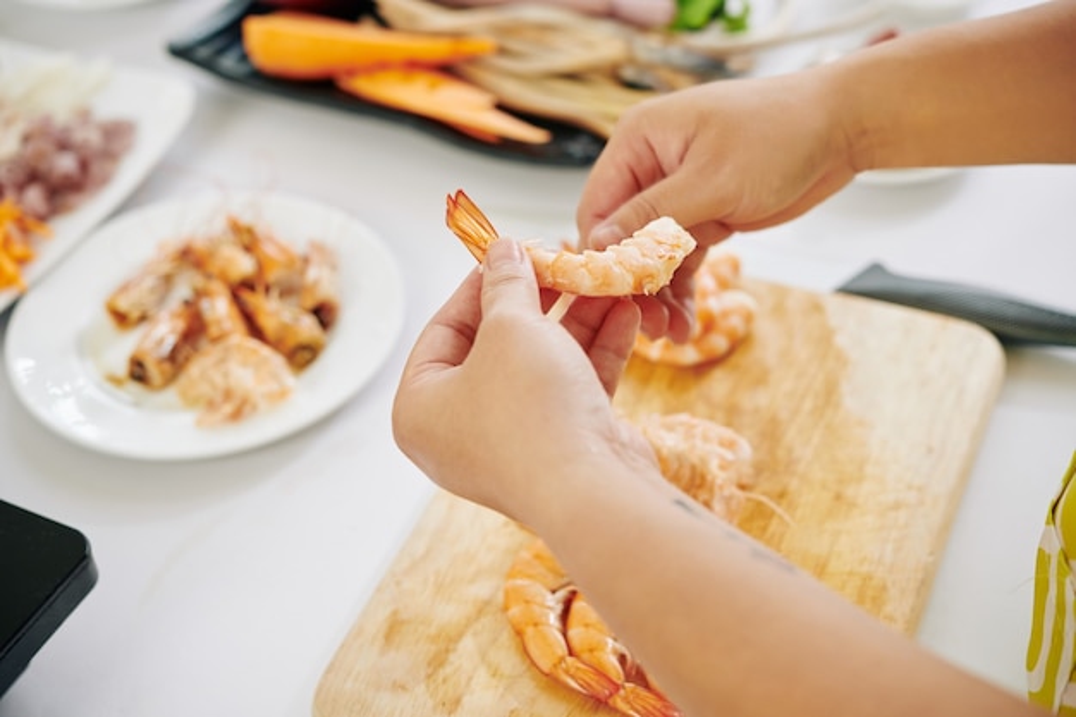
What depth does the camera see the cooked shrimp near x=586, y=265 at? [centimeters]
About 60.3 centimeters
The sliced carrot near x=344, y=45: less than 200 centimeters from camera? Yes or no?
Yes
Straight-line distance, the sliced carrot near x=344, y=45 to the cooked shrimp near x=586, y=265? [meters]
About 0.401 meters
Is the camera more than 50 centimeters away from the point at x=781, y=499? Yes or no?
Yes
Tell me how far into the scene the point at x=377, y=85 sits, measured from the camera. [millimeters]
About 954 millimeters
